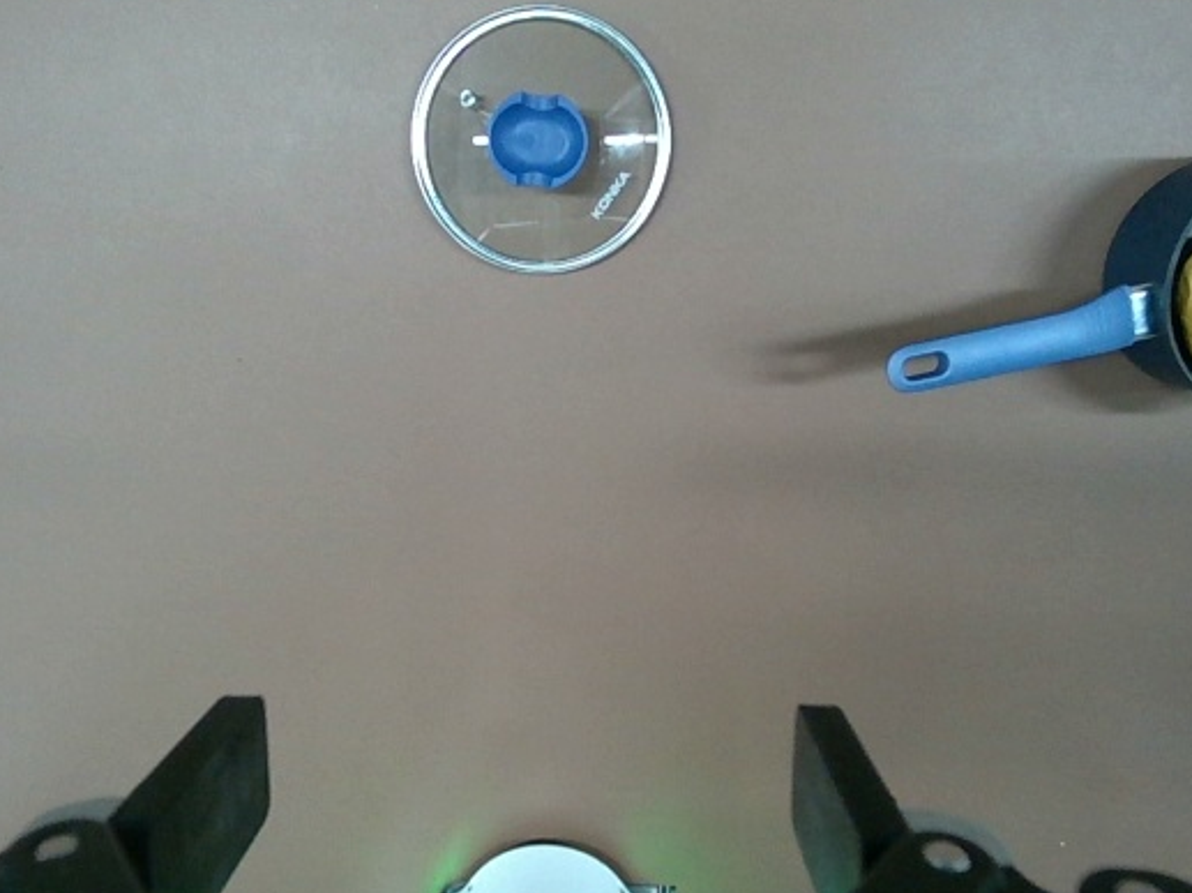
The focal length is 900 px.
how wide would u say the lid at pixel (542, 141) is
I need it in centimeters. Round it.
Somewhere near 17 centimeters.
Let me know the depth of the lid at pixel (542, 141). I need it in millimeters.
It's about 543 millimeters away.
